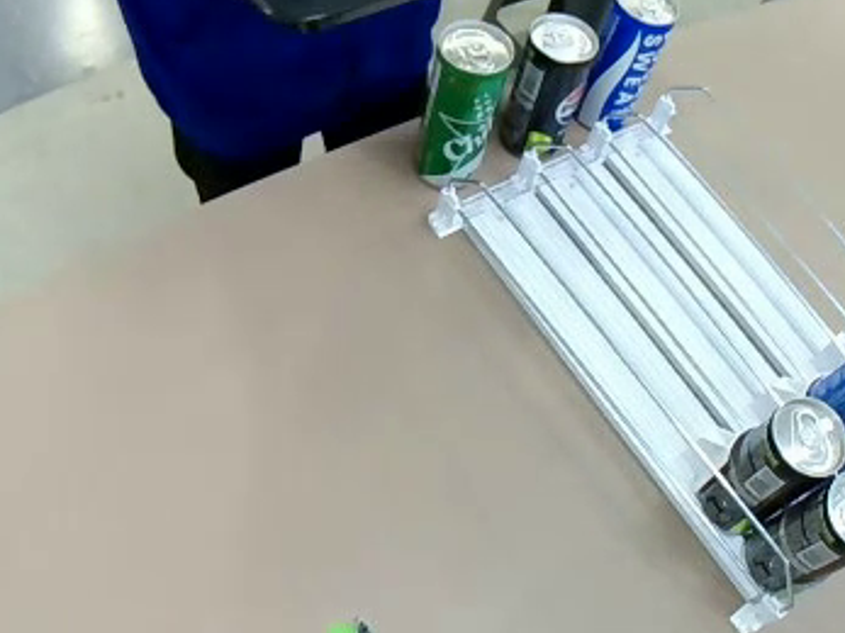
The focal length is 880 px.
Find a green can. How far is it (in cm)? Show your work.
Location: (471, 64)
Endpoints: (429, 95), (495, 114)
Size in the image = sqrt((495 - 429)^2 + (114 - 95)^2) = 69 px
Real size: about 4.8 cm
Distance = focal length * real size / size in the image = 880 * 4.8 / 69 = 61.2 cm
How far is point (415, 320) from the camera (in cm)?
61.4
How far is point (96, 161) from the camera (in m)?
1.57
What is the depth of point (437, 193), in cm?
66.4
